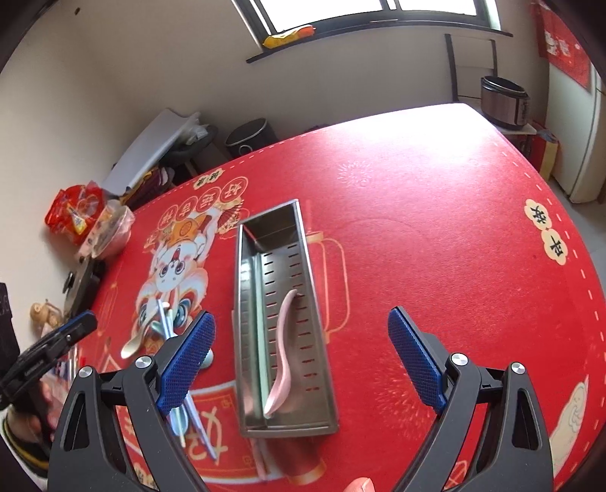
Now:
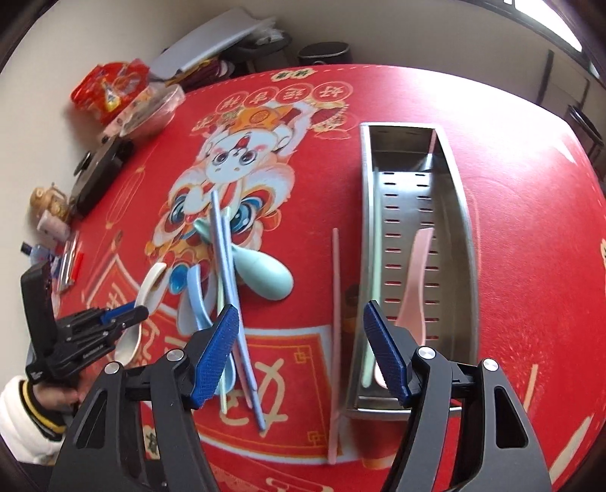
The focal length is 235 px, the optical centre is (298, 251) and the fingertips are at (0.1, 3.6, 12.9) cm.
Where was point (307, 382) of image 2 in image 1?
[233, 420]
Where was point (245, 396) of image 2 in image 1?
[199, 437]
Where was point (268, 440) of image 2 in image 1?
[221, 467]
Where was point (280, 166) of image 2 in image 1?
[199, 270]
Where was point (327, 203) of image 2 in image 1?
[229, 292]
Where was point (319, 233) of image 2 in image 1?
[225, 316]
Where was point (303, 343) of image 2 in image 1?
[226, 394]
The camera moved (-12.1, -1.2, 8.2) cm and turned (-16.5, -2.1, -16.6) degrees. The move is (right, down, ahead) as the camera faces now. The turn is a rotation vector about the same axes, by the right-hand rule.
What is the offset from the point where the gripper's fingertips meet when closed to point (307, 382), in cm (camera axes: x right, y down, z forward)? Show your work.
Same point in image 1: (233, 420)
Lens distortion: too large to triangulate
Estimated depth: about 18.1 cm
Right of the camera: about 0.7 cm
Down from the camera: about 11.4 cm
From the fingertips = (right, down, depth) - fingertips = (0.7, 11.4, 18.1) - (0.1, 3.6, 12.9) = (0.6, 7.8, 5.2) cm
Would the fingertips close on that exact spot? no
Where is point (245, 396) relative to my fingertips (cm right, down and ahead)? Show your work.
Same point in image 1: (199, 437)
Lens distortion: too large to triangulate
Estimated depth: about 18.3 cm
Right of the camera: about -4.9 cm
Down from the camera: about 13.5 cm
From the fingertips = (right, down, depth) - fingertips = (-4.9, 13.5, 18.3) - (0.1, 3.6, 12.9) = (-5.0, 9.9, 5.4) cm
Would the fingertips close on that exact spot? no
